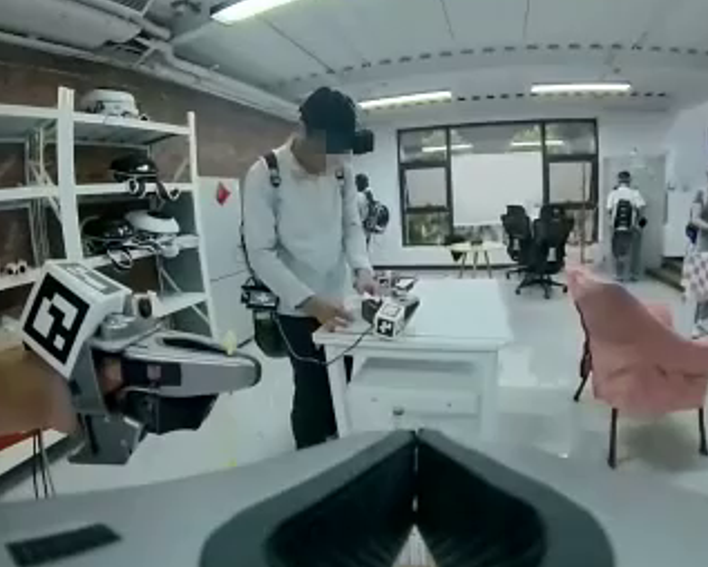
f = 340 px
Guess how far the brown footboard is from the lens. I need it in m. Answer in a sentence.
I can't spot any brown footboard.
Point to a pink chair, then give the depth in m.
651,349, 0.94 metres
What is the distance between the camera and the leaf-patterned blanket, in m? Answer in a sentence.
This photo doesn't show any leaf-patterned blanket.
